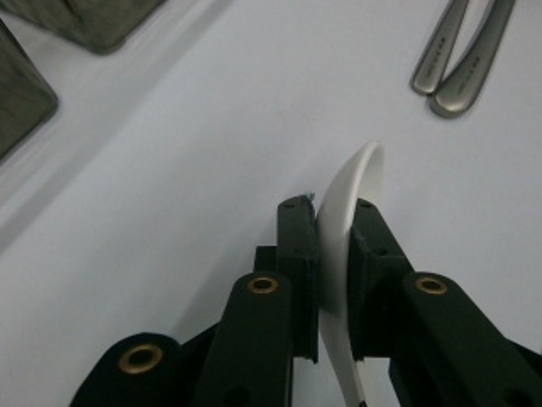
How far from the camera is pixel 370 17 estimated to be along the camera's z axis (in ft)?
0.66

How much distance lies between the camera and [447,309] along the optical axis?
0.203ft

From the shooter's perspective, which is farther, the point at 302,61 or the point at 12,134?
the point at 302,61

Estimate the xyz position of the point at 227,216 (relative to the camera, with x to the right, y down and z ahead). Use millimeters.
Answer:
(-17, 5, 152)

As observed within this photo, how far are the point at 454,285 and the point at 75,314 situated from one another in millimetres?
128

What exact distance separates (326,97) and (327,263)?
11.0 centimetres

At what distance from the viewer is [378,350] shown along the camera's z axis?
0.08m

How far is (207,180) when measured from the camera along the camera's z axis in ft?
0.52

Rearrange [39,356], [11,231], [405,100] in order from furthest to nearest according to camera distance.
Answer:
[405,100] > [11,231] > [39,356]

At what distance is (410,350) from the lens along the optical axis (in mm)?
66

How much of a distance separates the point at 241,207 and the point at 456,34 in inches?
5.94

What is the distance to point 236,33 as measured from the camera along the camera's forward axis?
7.72 inches

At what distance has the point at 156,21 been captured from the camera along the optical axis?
0.20 m

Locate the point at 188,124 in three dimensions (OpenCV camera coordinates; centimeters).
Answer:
(-3.7, -3.6, 17.1)

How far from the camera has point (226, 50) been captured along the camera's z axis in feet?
0.63

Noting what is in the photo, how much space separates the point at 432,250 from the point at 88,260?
5.32 inches

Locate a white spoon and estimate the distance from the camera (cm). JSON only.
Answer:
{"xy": [348, 204], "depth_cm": 9.3}

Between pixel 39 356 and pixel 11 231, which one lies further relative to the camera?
pixel 11 231
